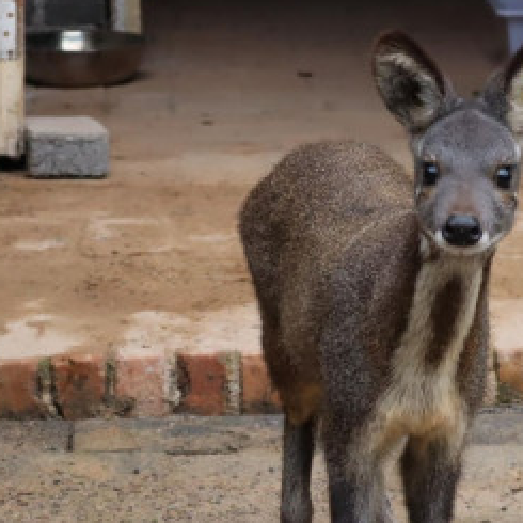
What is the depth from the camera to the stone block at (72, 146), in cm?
1327.5
